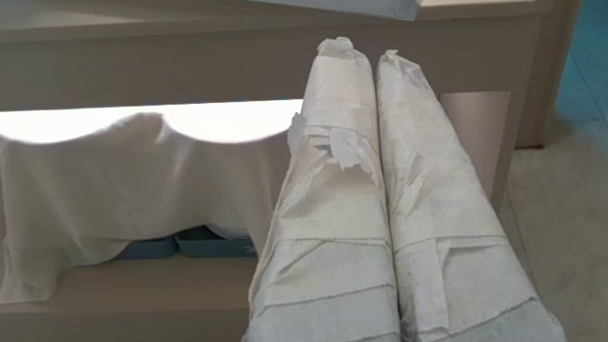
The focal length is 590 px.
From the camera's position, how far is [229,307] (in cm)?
88.0

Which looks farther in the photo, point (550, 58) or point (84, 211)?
point (550, 58)

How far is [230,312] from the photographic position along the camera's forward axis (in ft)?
2.90

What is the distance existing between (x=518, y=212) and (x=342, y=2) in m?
1.09

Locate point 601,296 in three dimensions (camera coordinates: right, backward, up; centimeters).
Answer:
(61.7, -126.0, -25.8)

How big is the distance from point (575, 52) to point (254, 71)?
4.695 ft

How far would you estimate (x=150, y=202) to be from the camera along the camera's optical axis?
841 millimetres

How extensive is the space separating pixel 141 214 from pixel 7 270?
243 mm

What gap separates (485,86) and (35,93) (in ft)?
1.40

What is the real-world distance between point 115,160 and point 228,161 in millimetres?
160

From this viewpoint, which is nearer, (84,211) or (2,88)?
(2,88)

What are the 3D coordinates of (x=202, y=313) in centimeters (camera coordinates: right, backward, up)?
(-14.4, -89.2, -20.3)

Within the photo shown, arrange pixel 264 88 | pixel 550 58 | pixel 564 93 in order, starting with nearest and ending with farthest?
pixel 264 88 < pixel 550 58 < pixel 564 93

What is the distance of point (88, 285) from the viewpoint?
3.020 feet

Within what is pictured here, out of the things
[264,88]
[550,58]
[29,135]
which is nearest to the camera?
[264,88]

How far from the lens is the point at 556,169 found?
1.46 m

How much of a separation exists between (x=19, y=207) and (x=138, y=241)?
168 millimetres

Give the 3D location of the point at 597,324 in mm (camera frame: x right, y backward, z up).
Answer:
(589, -1224, -307)

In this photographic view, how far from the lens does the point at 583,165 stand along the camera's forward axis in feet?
4.80

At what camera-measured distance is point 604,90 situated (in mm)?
1600

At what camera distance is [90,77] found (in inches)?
21.98

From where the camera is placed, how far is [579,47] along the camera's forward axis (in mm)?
1703

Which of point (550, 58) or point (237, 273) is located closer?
point (237, 273)
